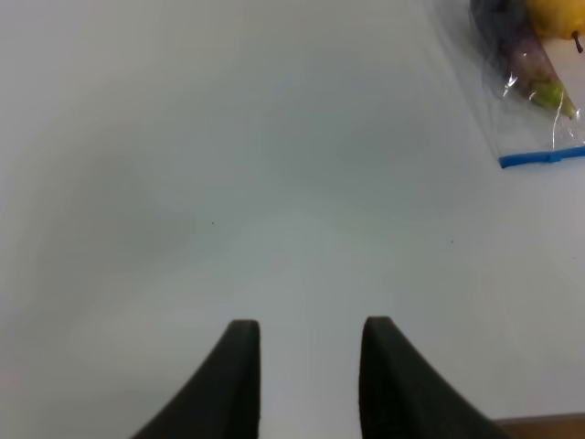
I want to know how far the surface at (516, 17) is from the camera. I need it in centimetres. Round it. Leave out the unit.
51

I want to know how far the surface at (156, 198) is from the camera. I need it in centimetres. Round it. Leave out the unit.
39

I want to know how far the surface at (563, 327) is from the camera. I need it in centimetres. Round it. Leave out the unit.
36

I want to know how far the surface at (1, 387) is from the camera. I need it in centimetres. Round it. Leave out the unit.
34

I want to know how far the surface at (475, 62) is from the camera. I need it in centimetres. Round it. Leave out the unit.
48

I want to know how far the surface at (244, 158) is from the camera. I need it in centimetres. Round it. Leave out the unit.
41

